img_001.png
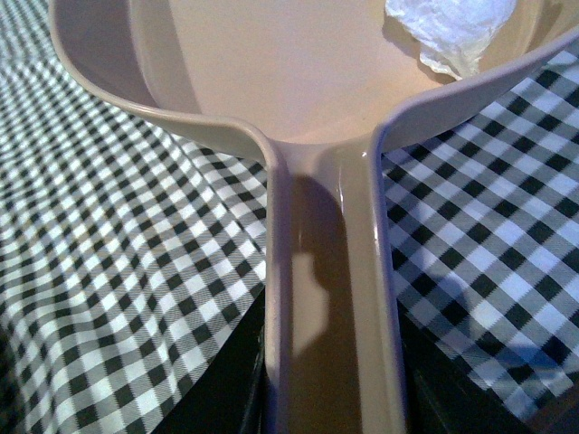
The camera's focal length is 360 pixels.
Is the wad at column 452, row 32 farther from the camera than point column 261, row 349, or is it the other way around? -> I think the wad at column 452, row 32.
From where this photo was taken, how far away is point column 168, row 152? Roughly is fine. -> Estimated at 31 cm.
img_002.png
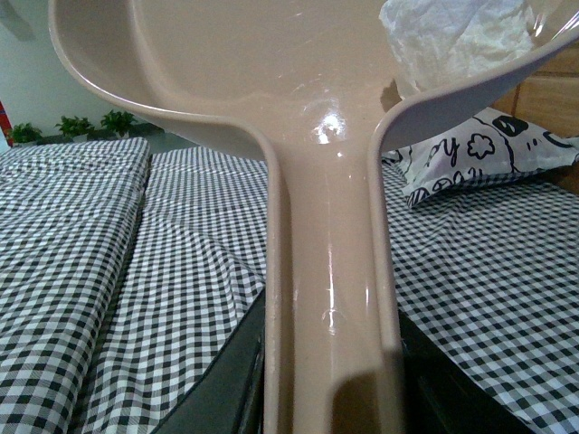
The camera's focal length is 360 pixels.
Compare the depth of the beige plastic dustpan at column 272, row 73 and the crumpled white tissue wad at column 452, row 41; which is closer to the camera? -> The crumpled white tissue wad, by the look of it.
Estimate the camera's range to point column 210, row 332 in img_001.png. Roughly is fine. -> I'd say 21 cm.
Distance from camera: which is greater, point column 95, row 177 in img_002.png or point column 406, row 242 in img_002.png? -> Point column 95, row 177 in img_002.png is the more distant one.
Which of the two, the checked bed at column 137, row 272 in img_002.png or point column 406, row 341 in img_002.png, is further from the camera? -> The checked bed at column 137, row 272 in img_002.png is deeper.
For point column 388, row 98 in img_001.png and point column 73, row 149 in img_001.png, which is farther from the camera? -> I'd go with point column 73, row 149 in img_001.png.
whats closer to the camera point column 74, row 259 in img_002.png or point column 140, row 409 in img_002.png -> Point column 140, row 409 in img_002.png sits closer.
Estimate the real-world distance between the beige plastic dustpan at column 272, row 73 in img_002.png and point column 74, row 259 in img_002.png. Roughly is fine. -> Roughly 58 cm in a straight line.
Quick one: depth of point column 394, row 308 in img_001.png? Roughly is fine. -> I'd estimate 8 cm.
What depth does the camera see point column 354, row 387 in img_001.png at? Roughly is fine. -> Somewhere near 8 cm.
